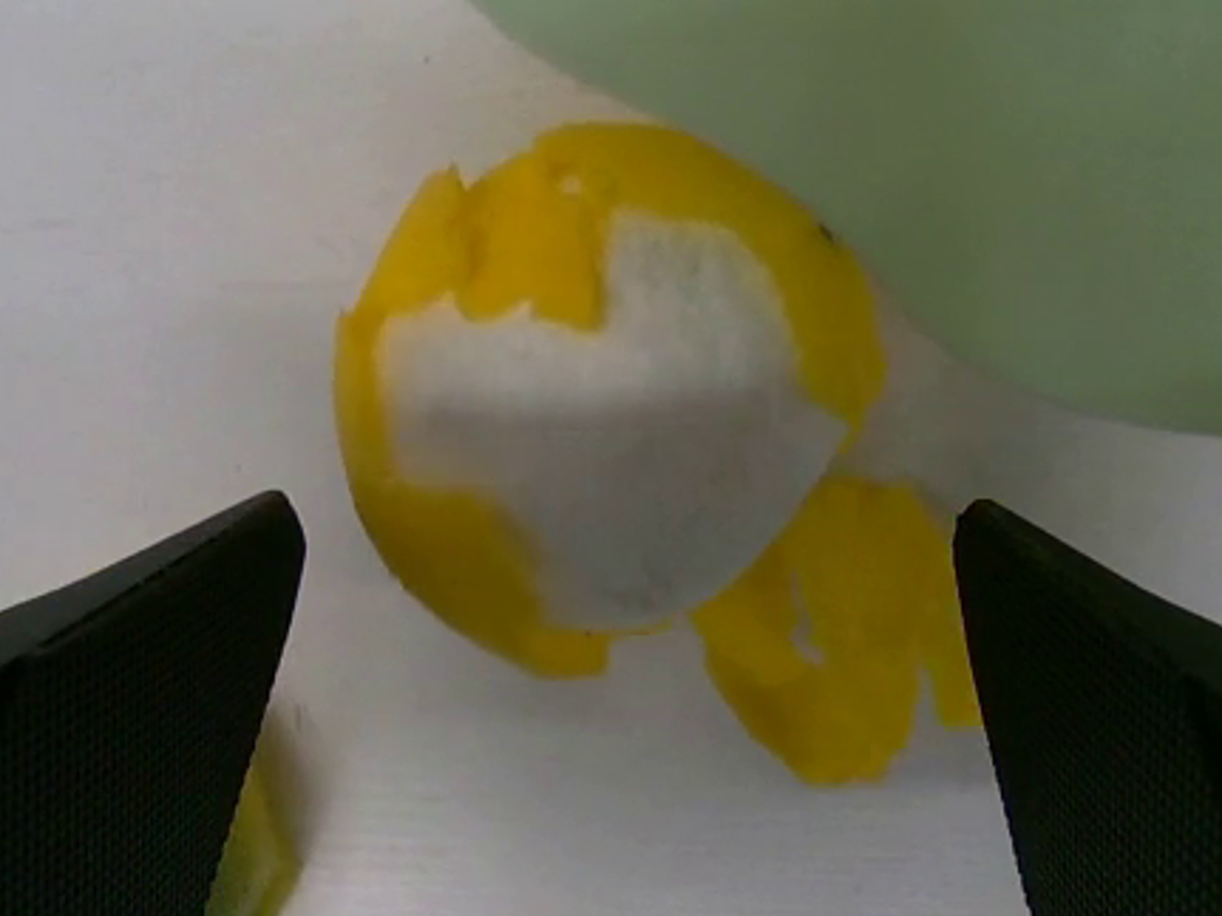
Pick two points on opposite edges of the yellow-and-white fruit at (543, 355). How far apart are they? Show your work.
Real span ≈ 5.6 cm
Edge pixels: (389, 244), (780, 525)
Span in the image = sqrt((780 - 389)^2 + (525 - 244)^2) = 481 px
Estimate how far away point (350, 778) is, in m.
0.218
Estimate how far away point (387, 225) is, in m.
0.164
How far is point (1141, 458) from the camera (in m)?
0.165
